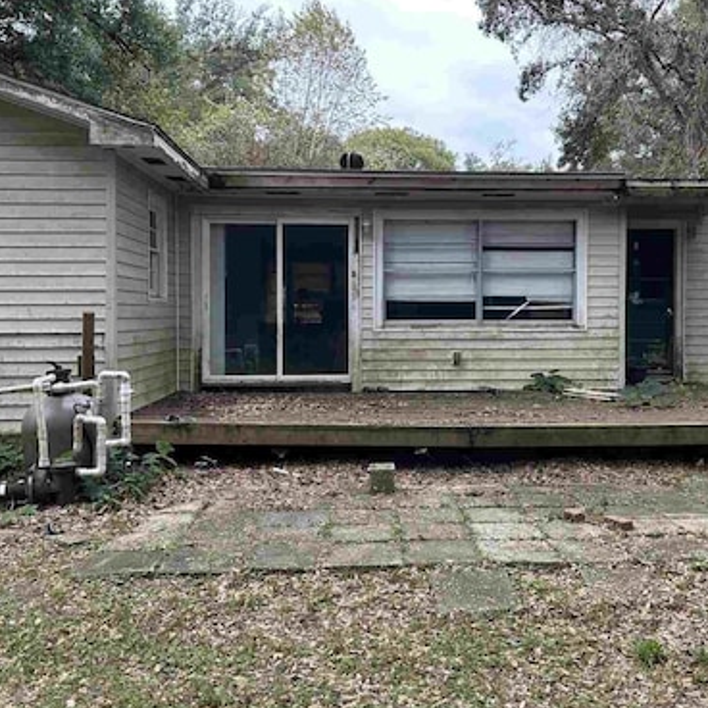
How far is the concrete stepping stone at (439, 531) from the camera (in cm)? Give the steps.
Edges: (402, 530), (467, 530)
Actual size ~ 38.0 cm
Size in pixels = 467 - 402 = 65 px
Focal length ~ 790 px
Distance = focal length * actual size / size in pixels = 790 * 38.0 / 65 = 461.8 cm
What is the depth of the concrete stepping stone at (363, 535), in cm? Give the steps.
Edges: (331, 535), (395, 532)
Actual size ~ 37.1 cm
Size in pixels = sqrt((395 - 331)**2 + (535 - 532)**2) = 64 px
Distance = focal length * actual size / size in pixels = 790 * 37.1 / 64 = 458.0 cm
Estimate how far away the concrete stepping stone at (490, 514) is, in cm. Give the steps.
Edges: (466, 515), (524, 515)
Actual size ~ 36.6 cm
Size in pixels = 524 - 466 = 58 px
Distance = focal length * actual size / size in pixels = 790 * 36.6 / 58 = 498.5 cm
